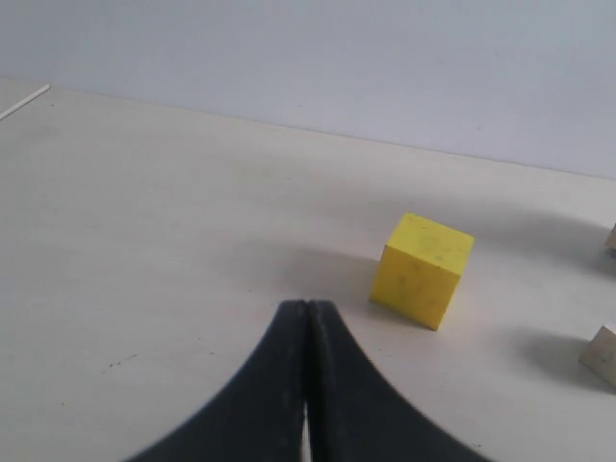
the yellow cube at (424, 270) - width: 6.0 cm.
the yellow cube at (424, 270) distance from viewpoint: 36.2 cm.
